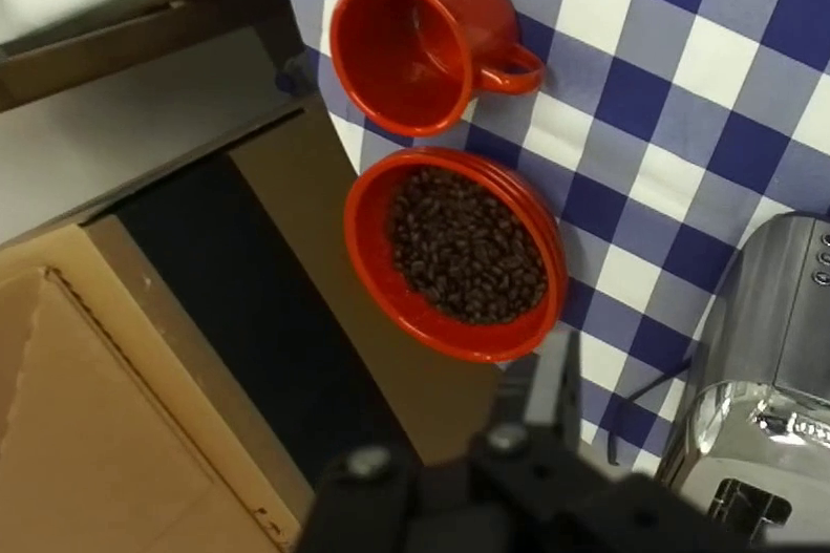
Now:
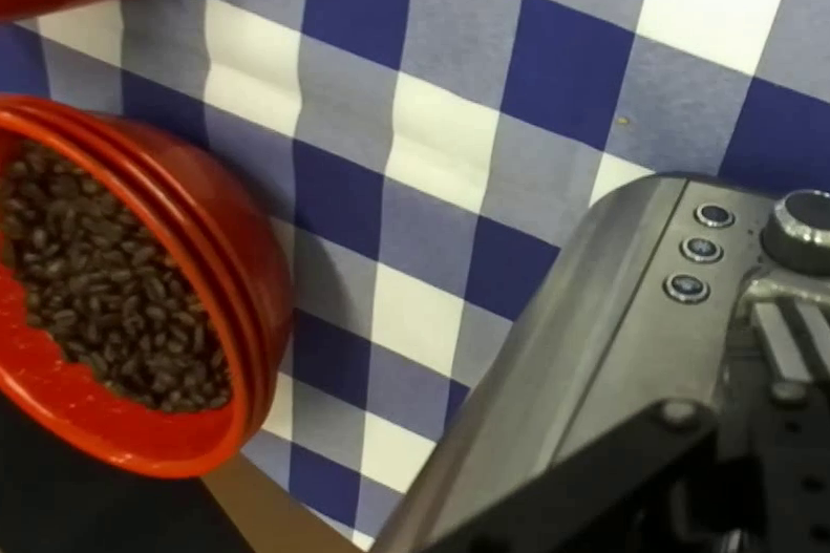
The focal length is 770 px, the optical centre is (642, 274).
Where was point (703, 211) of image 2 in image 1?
[825, 237]
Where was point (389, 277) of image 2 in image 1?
[616, 252]
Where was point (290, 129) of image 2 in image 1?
[573, 166]
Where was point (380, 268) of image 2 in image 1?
[611, 246]
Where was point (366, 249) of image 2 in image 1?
[605, 235]
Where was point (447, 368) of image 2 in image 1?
[643, 308]
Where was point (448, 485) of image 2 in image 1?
[731, 359]
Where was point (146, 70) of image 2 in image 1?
[487, 126]
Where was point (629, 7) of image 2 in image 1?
[789, 125]
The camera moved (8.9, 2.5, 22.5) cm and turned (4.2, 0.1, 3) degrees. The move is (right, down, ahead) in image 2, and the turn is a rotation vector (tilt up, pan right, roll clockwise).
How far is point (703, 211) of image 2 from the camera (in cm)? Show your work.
In image 1: (825, 237)
Lens distortion: small
Without the rotation = (825, 237) rotated by (-4.2, -0.1, -3) degrees = (823, 284)
Shift in x = 823 - 703 = 120 px
Pixels from centre = 823 - 642 = 181 px
Depth = (focal length * move right - pixels from centre * move ahead) / shift = (770 * 8.9 - 181 * 22.5) / 120 = (6853 - 4072.5) / 120 = 2780.5 / 120 = 23.2 cm
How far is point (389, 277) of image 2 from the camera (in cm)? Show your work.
In image 1: (616, 252)
Lens distortion: small
Without the rotation = (616, 252) rotated by (-4.2, -0.1, -3) degrees = (615, 310)
Shift in x = 615 - 389 = 226 px
Pixels from centre = 615 - 642 = -27 px
Depth = (focal length * move right - pixels from centre * move ahead) / shift = (770 * 8.9 - (-27) * 22.5) / 226 = (6853 - (-607.5)) / 226 = 7460.5 / 226 = 33.0 cm
